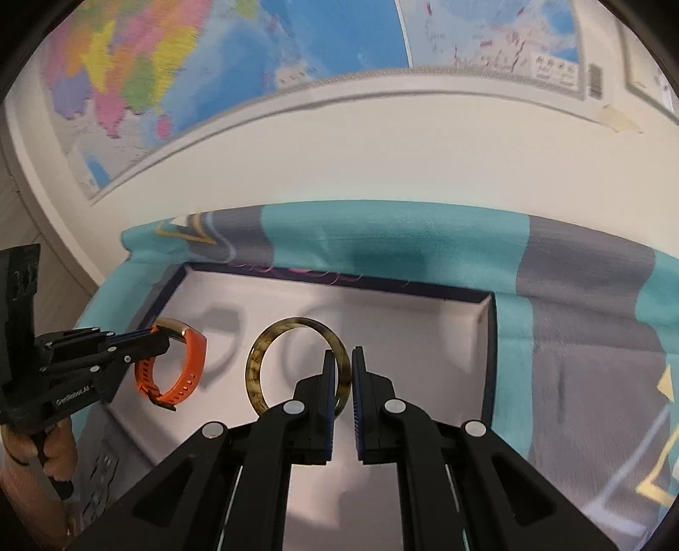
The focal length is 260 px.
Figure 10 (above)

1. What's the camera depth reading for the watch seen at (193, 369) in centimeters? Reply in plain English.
Maybe 14.4cm.
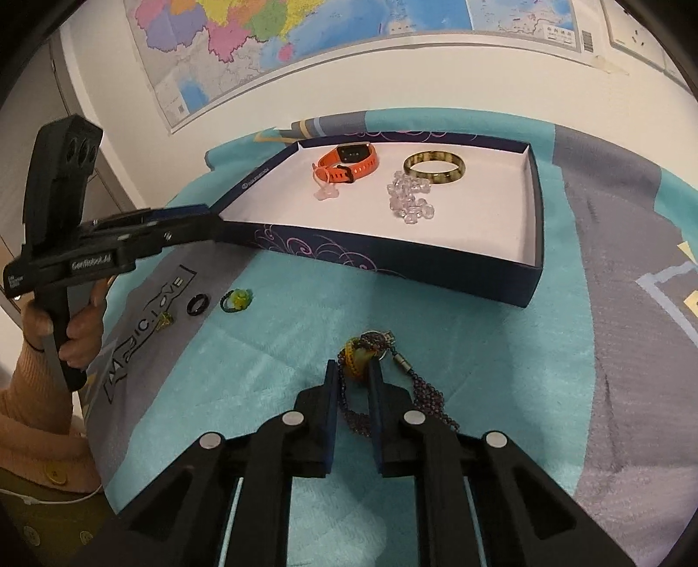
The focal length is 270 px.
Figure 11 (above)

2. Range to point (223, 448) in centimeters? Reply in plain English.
That's 6.2cm.
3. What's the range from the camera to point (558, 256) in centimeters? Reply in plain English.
Close to 13.9cm.
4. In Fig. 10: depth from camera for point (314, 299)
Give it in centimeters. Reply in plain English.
Depth: 20.5cm.
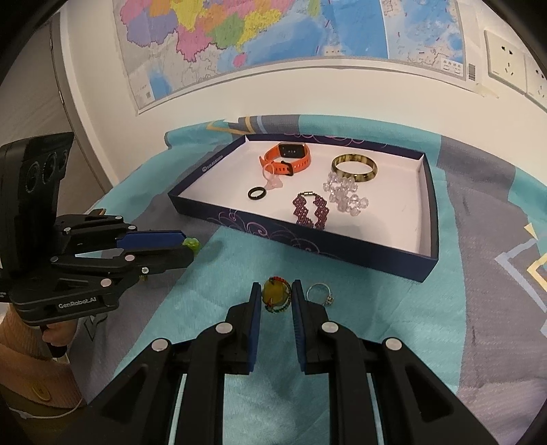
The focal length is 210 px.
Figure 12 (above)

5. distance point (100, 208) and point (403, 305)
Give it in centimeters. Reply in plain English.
Just about 54.0cm.
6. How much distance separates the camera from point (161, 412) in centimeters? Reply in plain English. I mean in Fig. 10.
The camera is 17.1cm from point (161, 412).
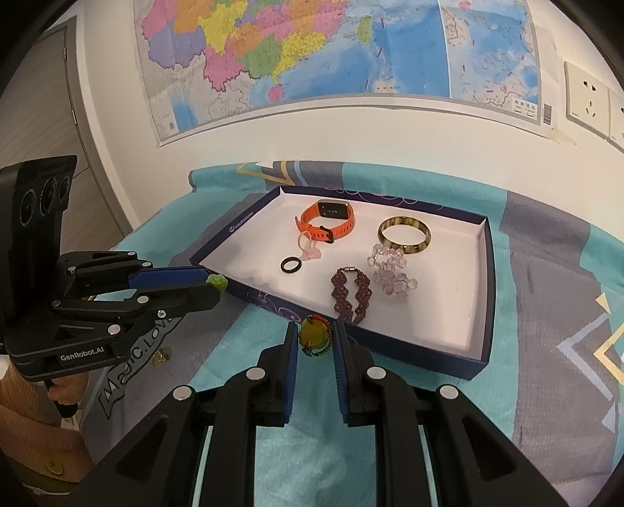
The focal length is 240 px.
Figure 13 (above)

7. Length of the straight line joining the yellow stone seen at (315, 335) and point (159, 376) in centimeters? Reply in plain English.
It comes to 17.1cm.
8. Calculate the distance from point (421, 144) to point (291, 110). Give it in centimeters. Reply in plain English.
Roughly 21.9cm.
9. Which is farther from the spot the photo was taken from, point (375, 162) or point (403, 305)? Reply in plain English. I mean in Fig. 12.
It would be point (375, 162).
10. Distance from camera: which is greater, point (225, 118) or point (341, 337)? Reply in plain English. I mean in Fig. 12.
Probably point (225, 118).
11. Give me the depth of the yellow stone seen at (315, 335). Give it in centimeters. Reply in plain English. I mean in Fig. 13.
Approximately 11.9cm.
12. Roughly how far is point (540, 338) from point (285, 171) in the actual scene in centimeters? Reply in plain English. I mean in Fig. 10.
Just about 25.9cm.
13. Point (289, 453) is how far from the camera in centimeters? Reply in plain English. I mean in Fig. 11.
Approximately 6.5cm.
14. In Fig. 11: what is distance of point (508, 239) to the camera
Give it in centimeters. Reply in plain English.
It's roughly 15.8cm from the lens.
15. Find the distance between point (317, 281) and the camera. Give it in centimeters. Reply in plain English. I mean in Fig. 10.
That's 19.7cm.
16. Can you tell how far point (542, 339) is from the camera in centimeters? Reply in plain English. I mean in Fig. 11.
11.2cm from the camera.
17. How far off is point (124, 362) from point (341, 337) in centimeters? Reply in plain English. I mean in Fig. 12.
roughly 18.7cm
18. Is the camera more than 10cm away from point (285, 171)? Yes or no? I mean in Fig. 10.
Yes.
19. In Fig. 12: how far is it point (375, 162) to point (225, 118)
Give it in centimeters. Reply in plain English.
Looks like 35.3cm.
